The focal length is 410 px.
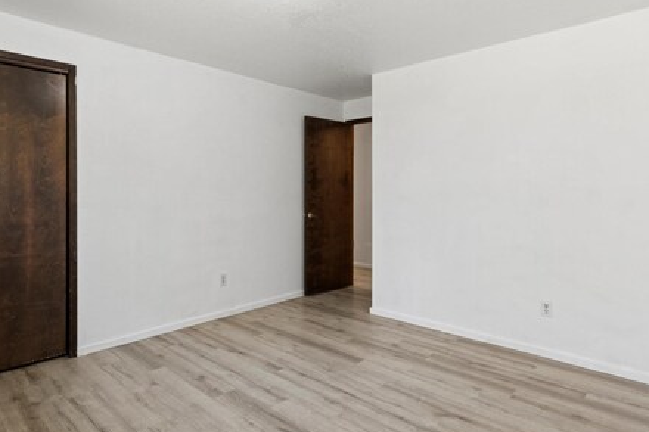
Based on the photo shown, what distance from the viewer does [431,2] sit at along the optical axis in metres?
2.64

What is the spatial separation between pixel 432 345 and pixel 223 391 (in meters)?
1.78

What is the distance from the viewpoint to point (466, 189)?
3676mm

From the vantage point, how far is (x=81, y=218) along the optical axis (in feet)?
10.1

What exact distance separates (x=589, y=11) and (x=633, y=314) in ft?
6.87

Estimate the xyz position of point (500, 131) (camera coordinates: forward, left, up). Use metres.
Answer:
(3.47, -1.46, 0.71)

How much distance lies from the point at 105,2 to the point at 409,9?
200 cm

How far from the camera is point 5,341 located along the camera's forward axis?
9.04ft

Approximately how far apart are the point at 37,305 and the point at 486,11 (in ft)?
12.5

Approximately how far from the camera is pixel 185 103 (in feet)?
12.2

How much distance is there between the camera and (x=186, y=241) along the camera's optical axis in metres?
3.81

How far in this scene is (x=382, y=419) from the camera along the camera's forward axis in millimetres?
2364

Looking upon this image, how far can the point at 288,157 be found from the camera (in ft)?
15.7

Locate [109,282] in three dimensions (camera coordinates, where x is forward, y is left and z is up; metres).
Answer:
(3.26, 1.77, -0.54)

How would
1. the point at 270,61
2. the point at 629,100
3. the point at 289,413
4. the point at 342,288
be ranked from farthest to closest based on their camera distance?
1. the point at 342,288
2. the point at 270,61
3. the point at 629,100
4. the point at 289,413

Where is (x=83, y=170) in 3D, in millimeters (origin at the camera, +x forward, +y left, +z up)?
(3059, 1892, 361)

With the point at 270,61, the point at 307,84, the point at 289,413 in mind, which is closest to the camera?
the point at 289,413

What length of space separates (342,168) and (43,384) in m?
3.87

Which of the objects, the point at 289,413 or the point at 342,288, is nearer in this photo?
the point at 289,413

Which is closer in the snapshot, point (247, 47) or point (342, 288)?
point (247, 47)

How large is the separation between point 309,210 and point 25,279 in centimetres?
294

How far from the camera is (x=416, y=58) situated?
3769mm

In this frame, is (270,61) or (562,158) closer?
(562,158)
